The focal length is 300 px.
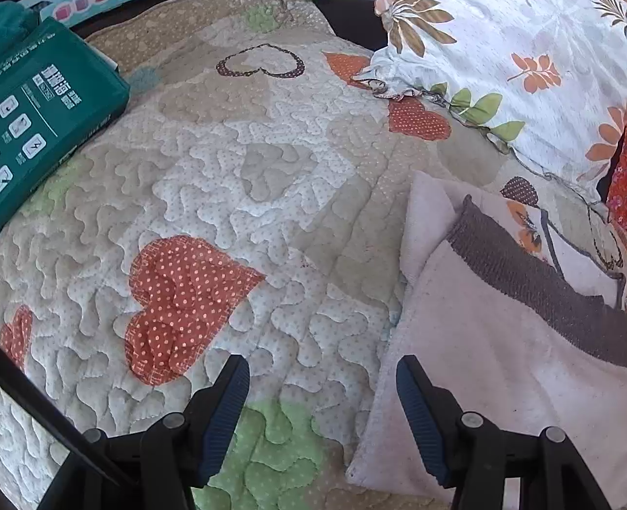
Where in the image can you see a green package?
(10, 140)

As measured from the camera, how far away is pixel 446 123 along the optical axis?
320mm

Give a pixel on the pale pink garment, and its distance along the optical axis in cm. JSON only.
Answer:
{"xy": [513, 394], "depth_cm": 14.5}

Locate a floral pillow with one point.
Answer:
(523,53)

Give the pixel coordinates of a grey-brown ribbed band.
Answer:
[547,287]

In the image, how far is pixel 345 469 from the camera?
12.5 cm

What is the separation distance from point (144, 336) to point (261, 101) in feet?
0.781

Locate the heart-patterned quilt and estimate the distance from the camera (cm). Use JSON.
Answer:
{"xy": [230, 175], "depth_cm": 21.7}

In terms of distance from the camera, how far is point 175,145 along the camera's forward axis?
21.9 cm

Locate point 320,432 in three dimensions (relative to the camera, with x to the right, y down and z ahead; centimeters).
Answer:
(0.3, 9.1, 13.6)

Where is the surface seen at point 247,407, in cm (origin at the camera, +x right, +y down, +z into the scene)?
(-3.4, 7.6, 13.4)

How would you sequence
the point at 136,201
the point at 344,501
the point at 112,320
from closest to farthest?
the point at 344,501
the point at 112,320
the point at 136,201

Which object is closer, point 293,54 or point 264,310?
point 264,310

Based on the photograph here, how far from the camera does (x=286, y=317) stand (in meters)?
0.167

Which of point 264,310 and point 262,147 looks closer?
point 264,310

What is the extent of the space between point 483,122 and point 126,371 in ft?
1.449

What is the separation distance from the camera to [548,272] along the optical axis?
0.224m

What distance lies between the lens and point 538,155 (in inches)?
12.30

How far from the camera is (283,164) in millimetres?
232

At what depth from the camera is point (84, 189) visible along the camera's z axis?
17.9cm

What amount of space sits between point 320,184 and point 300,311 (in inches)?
3.94

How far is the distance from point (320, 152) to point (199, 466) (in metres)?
0.236
